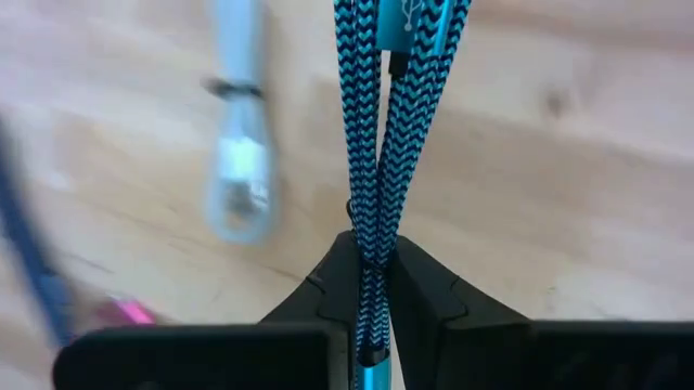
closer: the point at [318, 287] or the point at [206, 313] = The point at [318, 287]
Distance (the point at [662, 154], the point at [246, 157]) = 14.9cm
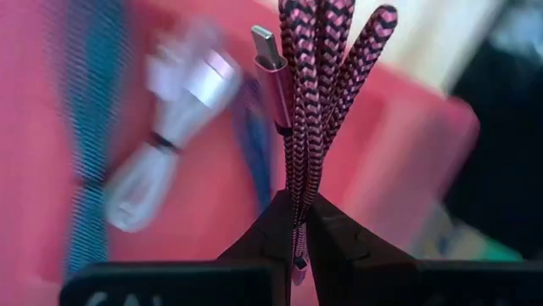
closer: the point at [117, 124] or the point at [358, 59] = The point at [358, 59]
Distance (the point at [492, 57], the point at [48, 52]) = 36.8cm
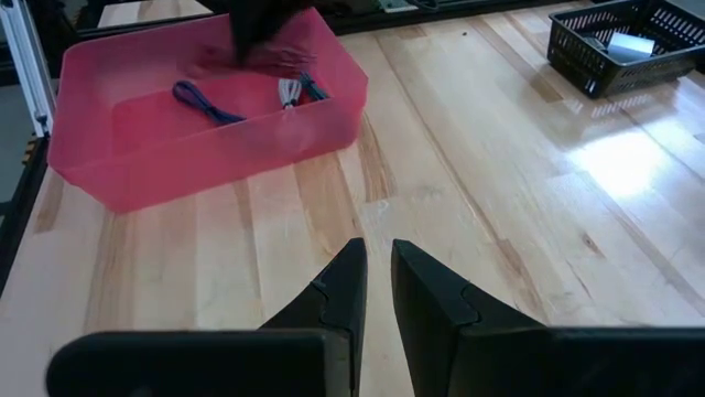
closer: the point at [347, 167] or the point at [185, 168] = The point at [185, 168]
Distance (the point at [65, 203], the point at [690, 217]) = 54.0cm
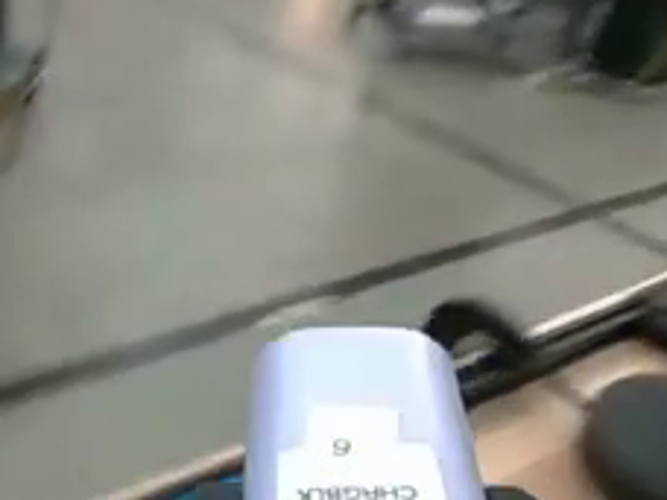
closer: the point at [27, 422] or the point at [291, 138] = The point at [27, 422]
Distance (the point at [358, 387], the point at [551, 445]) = 47.8cm
